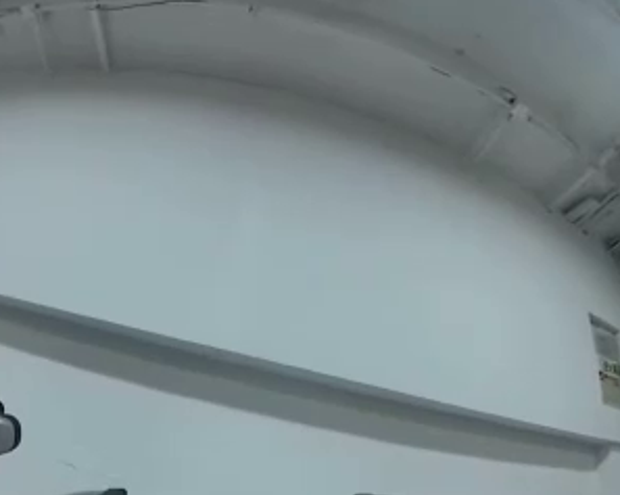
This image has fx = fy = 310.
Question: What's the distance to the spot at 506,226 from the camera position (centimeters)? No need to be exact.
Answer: 187 centimeters

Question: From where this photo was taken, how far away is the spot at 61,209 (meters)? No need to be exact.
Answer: 1.07 meters

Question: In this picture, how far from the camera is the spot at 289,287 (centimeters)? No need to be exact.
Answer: 114 centimeters

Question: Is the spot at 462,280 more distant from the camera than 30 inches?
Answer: yes

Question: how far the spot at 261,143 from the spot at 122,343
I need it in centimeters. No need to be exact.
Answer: 115 centimeters

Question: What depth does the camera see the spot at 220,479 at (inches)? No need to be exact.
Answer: 32 inches

